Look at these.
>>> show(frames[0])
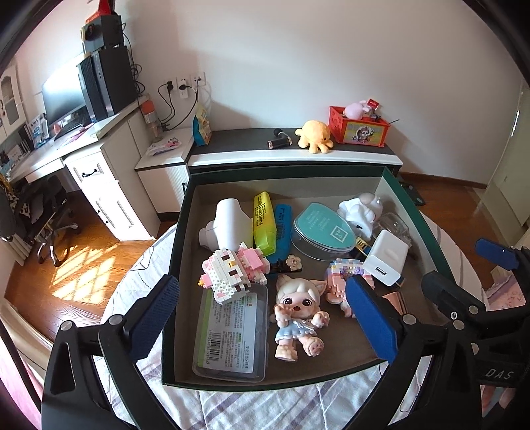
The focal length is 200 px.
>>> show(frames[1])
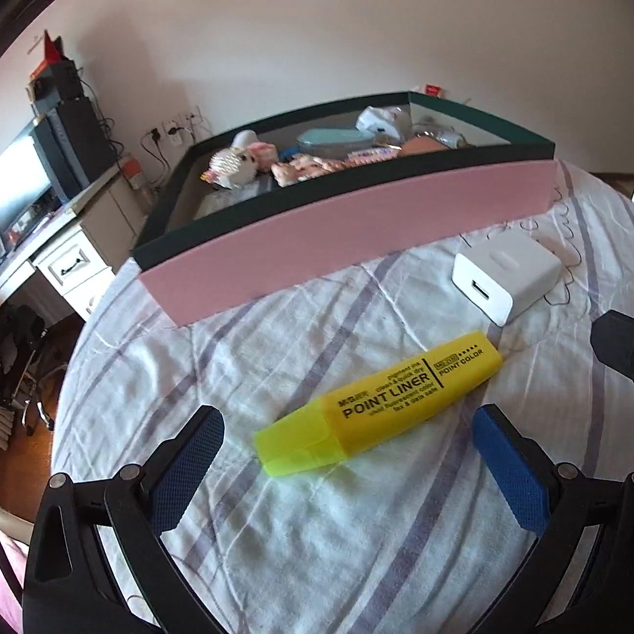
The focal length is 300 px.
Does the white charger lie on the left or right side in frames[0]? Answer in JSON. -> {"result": "right"}
